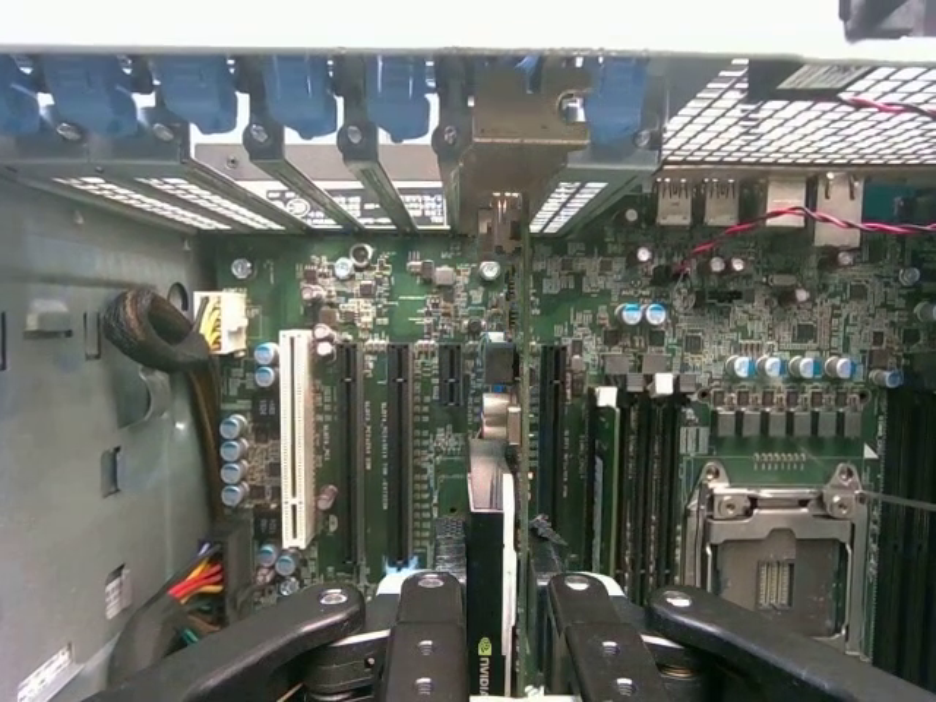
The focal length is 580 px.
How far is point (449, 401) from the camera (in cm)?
23.1
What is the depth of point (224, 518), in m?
0.234
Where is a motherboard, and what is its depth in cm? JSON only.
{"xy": [439, 315], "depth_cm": 23.4}
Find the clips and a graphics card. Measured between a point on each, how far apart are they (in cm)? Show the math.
Clips: at (300, 91), depth ≈ 10.7 cm
Graphics card: at (489, 563), depth ≈ 12.4 cm
Offset across the image ≈ 10.1 cm
Depth offset = 12.4 - 10.7 = 1.7 cm
Total distance = sqrt(offset across the image^2 + depth offset^2) = sqrt(10.1^2 + 1.7^2) = 10.2 cm
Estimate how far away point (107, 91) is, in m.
0.109
